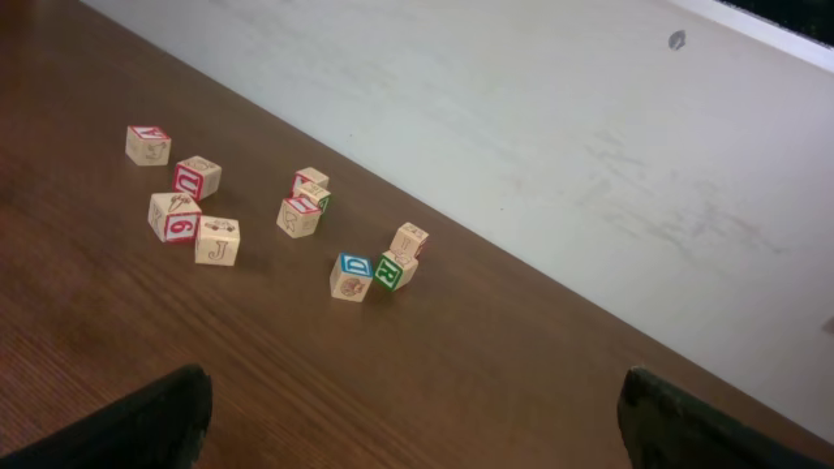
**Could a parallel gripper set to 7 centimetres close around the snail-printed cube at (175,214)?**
yep

